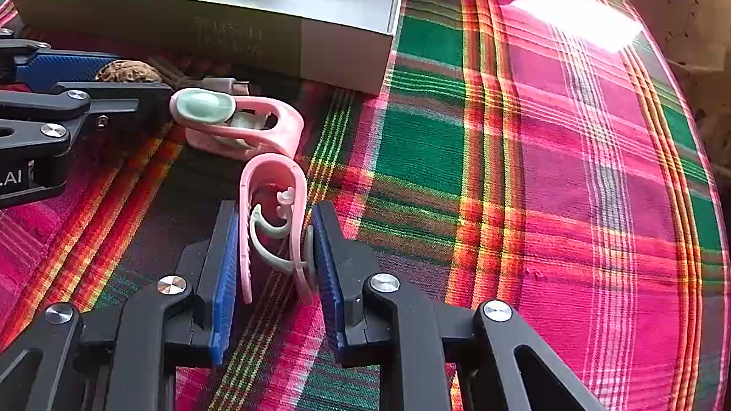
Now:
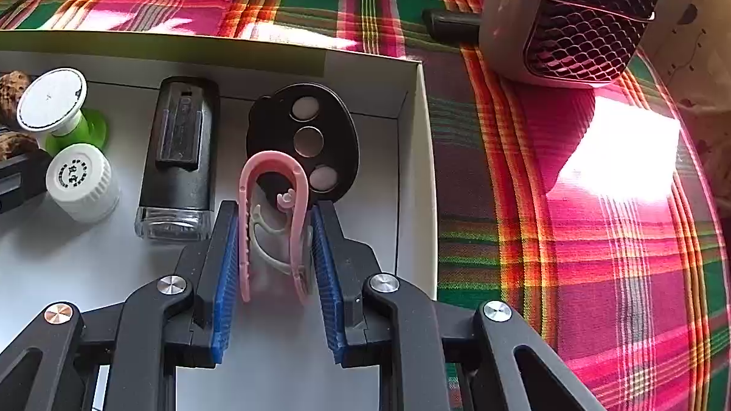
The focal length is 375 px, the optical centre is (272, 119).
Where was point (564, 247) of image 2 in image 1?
[513, 31]
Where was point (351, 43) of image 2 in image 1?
out of view
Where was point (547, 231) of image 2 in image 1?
[498, 19]
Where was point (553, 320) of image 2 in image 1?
[505, 59]
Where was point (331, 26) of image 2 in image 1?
out of view
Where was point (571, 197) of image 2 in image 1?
[521, 14]
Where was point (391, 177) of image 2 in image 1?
out of view
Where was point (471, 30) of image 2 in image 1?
out of view
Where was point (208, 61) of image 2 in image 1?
out of view
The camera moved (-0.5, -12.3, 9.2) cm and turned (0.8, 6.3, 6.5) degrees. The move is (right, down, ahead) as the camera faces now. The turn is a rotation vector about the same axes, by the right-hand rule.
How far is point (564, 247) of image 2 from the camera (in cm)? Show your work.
Same point in image 1: (513, 31)
Lens distortion: too large to triangulate
Estimated depth ≈ 11.8 cm
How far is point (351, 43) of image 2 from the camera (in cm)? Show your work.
Same point in image 1: out of view, so can't triangulate
Estimated depth ≈ 19.6 cm
